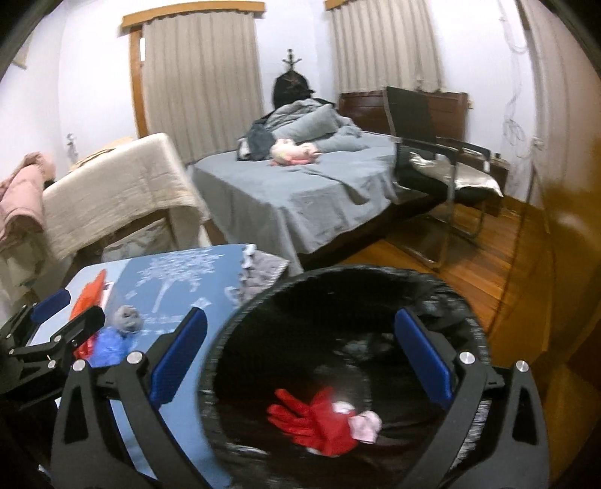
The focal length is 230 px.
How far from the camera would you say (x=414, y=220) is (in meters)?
1.495

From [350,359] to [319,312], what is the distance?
106 mm

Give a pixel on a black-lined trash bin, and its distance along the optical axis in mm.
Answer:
(240, 320), 293 mm

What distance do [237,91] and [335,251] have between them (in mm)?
2444

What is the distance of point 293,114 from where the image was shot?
5.204 ft

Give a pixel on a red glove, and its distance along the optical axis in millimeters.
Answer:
(316, 418), 260 millimeters

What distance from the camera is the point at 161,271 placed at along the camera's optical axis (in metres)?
0.431

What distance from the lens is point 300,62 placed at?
8.139 feet

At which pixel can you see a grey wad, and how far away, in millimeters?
(128, 320), 278 millimeters

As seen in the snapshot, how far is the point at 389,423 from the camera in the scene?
23.8cm

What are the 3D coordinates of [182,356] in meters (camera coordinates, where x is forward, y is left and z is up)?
(0.080, 0.050, -0.046)

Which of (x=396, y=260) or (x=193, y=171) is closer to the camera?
(x=396, y=260)

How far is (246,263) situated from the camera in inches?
18.77

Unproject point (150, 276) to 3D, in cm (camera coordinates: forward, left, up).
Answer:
(42.1, 32.7, -6.4)

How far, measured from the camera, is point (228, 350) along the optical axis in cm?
26.0

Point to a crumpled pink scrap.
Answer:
[364,425]

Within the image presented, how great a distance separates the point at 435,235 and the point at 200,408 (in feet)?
4.974

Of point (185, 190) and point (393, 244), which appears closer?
point (185, 190)

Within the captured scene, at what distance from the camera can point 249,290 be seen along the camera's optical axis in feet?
1.516

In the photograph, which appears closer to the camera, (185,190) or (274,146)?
(185,190)

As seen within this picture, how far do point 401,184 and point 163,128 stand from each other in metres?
2.467
